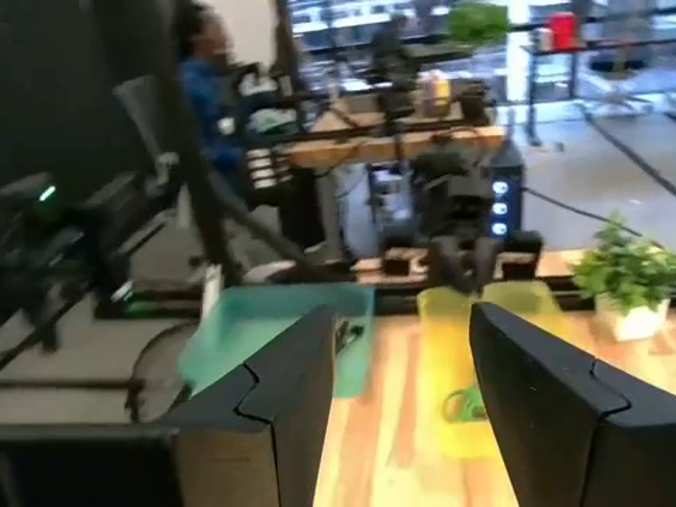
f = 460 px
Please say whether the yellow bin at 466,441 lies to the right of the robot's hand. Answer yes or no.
yes

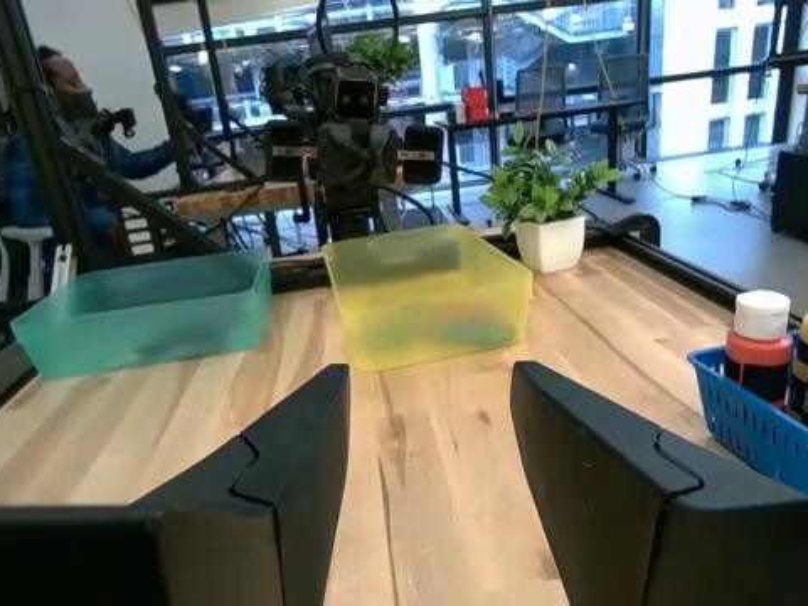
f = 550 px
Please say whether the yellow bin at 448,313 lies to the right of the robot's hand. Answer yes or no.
yes

